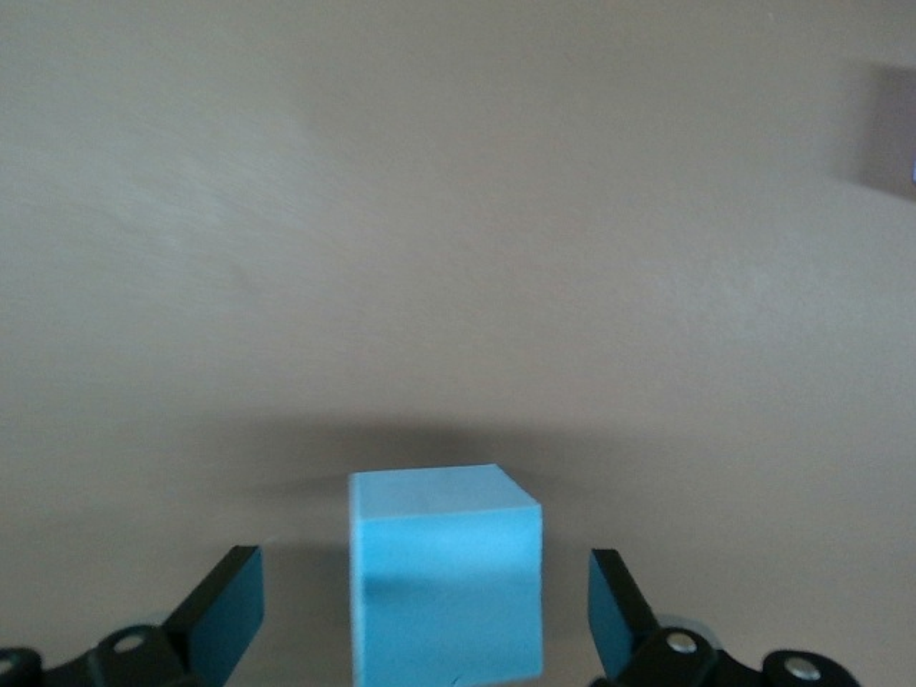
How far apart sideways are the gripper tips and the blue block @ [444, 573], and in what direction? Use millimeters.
Right by 5mm.
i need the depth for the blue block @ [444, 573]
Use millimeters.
162mm.
